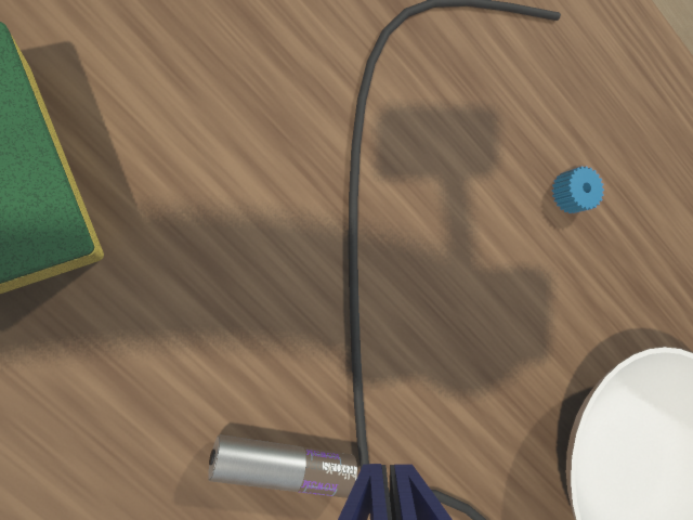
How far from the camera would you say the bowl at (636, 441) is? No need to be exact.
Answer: The bowl at (636, 441) sits about 34 centimeters away.
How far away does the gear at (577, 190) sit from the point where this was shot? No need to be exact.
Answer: That's 33 centimeters.
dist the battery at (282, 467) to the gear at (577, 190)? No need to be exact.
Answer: About 24 centimeters, straight-line.
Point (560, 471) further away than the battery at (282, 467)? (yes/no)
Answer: yes
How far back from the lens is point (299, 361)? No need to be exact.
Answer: 28 centimeters or so.
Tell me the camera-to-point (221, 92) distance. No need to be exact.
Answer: 27 centimeters from the camera.
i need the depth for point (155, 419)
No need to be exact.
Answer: I'd say 25 centimeters.
